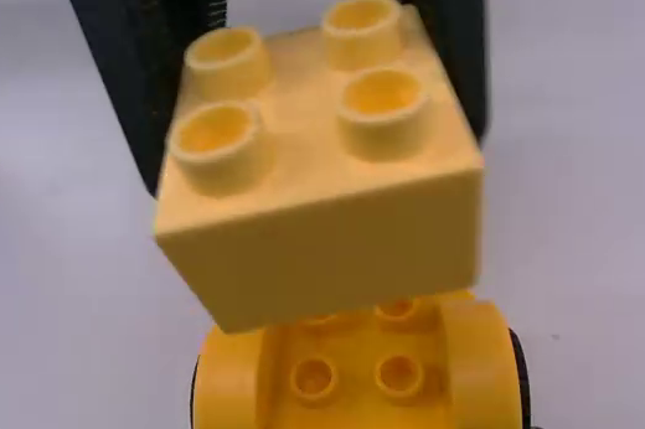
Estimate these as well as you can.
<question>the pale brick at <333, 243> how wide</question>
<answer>1.2 inches</answer>
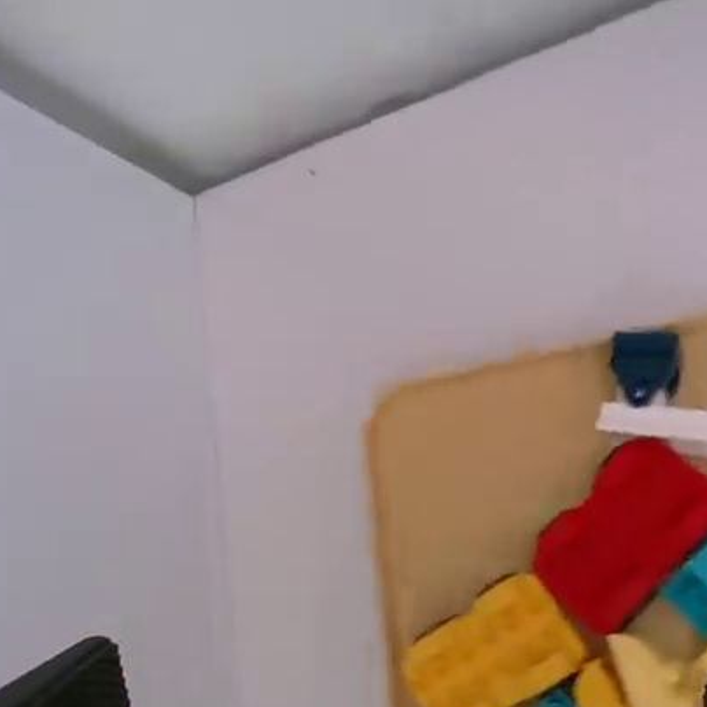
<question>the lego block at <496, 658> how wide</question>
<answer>2.1 inches</answer>
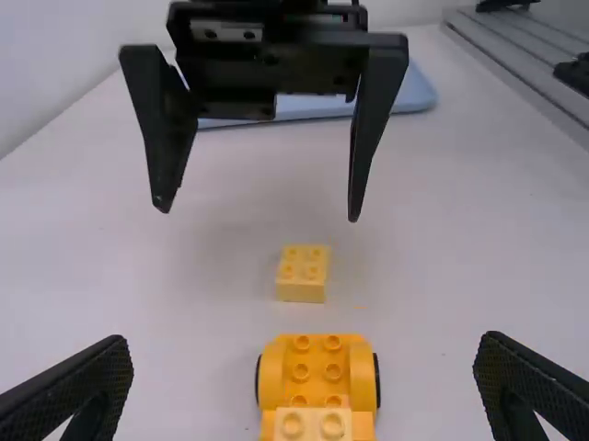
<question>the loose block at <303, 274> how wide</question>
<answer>1.3 inches</answer>
